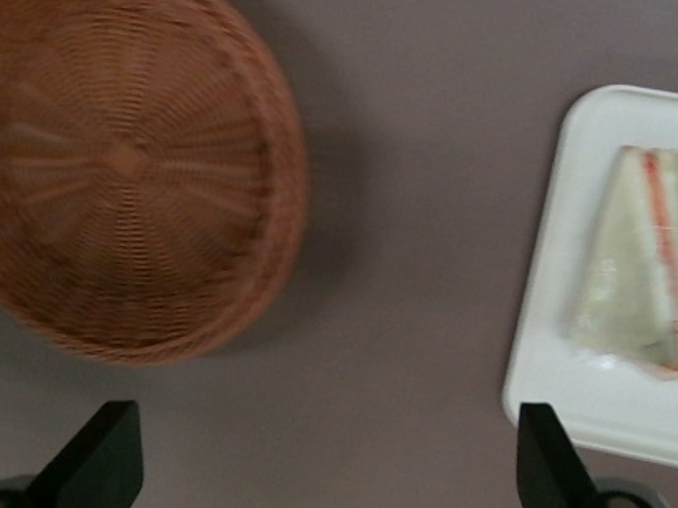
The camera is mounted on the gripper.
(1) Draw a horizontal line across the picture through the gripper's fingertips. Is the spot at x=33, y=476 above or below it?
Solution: below
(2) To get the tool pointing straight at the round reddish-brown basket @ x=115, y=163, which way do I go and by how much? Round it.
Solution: 7 in left, then 1 in up
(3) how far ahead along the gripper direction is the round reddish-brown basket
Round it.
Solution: 13 in
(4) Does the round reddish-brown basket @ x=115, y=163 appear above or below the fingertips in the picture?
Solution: above
